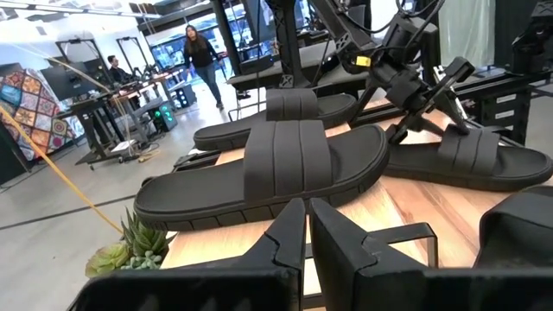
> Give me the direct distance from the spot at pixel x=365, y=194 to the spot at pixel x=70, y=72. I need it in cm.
Around 464.5 centimeters.
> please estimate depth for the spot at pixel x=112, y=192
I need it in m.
Around 3.109 meters.
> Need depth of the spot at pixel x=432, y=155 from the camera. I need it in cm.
Around 47.5 centimeters.
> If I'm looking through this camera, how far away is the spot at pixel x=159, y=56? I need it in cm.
Around 481.5 centimeters.
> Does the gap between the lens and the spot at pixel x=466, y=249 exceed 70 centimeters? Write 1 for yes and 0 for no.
0
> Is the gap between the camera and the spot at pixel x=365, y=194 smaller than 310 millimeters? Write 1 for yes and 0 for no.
1
